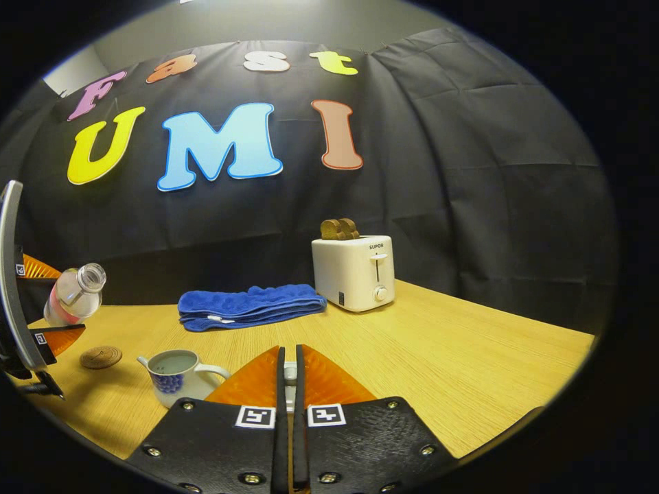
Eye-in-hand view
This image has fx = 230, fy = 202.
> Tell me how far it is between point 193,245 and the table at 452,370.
roughly 634 millimetres
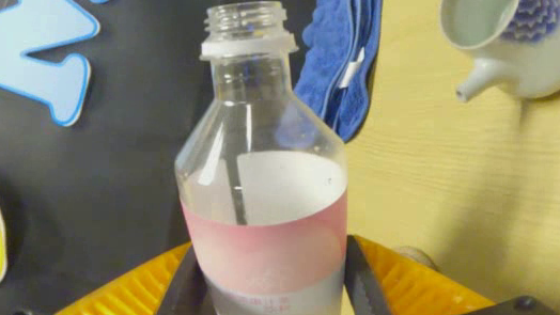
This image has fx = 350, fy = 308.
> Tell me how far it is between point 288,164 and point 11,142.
roughly 567 millimetres
